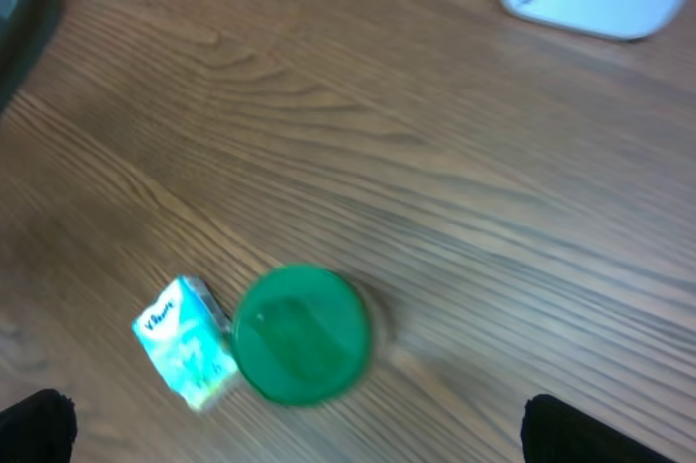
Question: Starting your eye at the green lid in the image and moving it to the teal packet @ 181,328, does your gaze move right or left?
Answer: left

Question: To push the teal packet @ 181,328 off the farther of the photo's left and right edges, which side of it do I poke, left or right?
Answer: left

